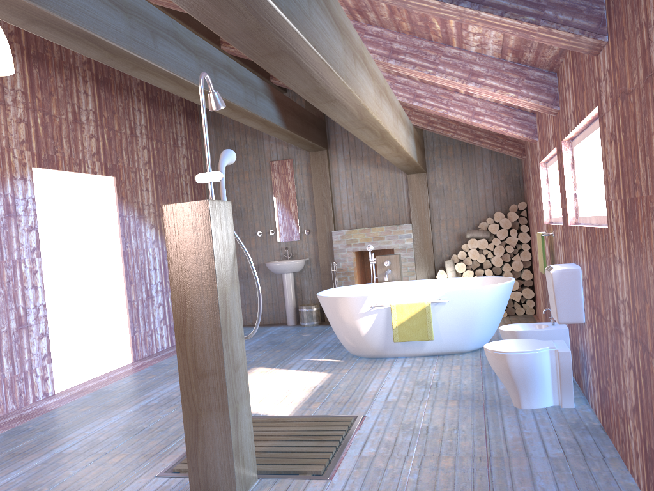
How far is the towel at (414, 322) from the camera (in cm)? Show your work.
Opposite edges: (392, 322), (432, 322)
True span ≈ 37.2 cm
Apparent span = 432 − 392 = 40 px
Focal length ≈ 570 px
Distance from the camera = focal length × true span / apparent span = 570 × 37.2 / 40 = 530.1 cm
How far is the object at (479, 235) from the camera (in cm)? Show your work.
Opposite edges: (466, 233), (492, 235)
True span ≈ 34.5 cm
Apparent span = √((492 − 466)² + (235 − 233)²) = 26 px
Distance from the camera = focal length × true span / apparent span = 570 × 34.5 / 26 = 756.3 cm
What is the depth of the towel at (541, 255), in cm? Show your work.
Opposite edges: (540, 232), (543, 273)
True span ≈ 36.6 cm
Apparent span = √((543 − 540)² + (273 − 232)²) = 41 px
Distance from the camera = focal length × true span / apparent span = 570 × 36.6 / 41 = 508.8 cm
